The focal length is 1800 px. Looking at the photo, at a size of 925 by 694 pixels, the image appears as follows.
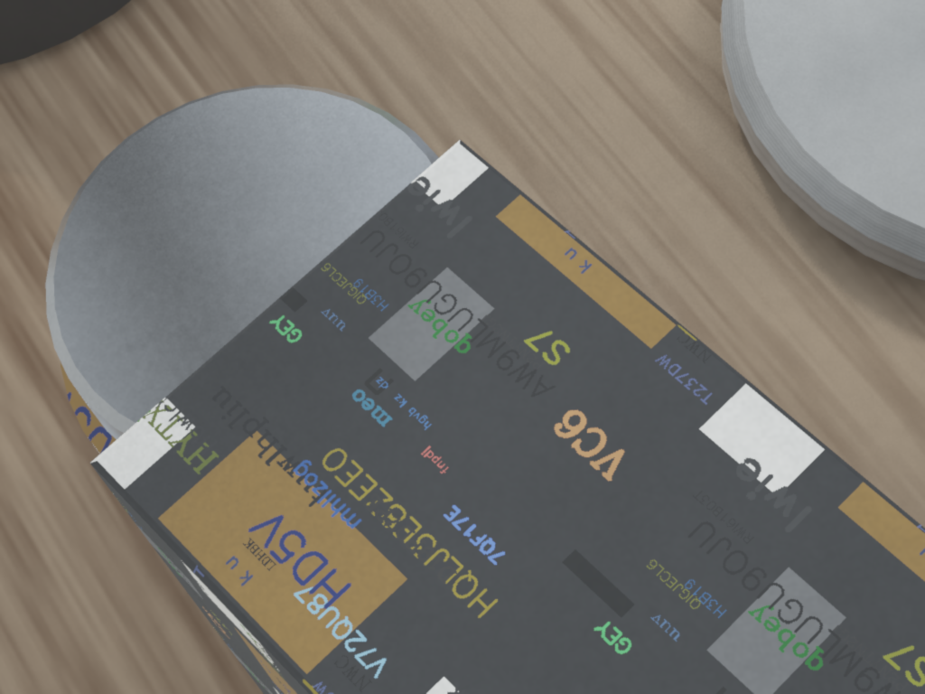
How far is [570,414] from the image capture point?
0.213 m

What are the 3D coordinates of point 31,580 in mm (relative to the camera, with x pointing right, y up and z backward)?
(-94, -51, -394)

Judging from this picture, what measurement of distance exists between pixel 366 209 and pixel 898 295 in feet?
0.498

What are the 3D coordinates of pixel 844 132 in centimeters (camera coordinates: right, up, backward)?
(8.5, 4.8, -40.2)

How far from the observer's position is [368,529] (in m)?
0.209

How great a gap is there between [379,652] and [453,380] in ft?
0.112

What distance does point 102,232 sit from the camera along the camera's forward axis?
306mm

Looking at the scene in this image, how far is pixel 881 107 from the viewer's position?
1.324 feet

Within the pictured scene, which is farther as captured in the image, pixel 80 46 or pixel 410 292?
pixel 80 46

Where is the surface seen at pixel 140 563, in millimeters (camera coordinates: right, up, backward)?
(-70, -47, -393)

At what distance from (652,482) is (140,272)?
0.124 metres

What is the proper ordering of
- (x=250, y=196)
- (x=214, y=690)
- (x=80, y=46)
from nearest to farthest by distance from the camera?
(x=250, y=196) → (x=214, y=690) → (x=80, y=46)

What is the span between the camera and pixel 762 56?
1.353ft

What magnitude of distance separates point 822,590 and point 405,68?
266 mm

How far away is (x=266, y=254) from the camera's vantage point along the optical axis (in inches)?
11.84

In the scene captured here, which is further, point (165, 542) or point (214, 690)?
point (214, 690)

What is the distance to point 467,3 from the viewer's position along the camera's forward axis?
0.449 meters

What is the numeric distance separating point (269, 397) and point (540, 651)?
0.046 meters

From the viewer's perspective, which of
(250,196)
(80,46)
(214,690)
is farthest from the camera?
(80,46)

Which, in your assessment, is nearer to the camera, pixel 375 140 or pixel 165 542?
pixel 165 542

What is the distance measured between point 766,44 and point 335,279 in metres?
0.217

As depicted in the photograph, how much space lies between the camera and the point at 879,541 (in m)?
0.202

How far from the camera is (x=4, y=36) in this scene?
0.441 m
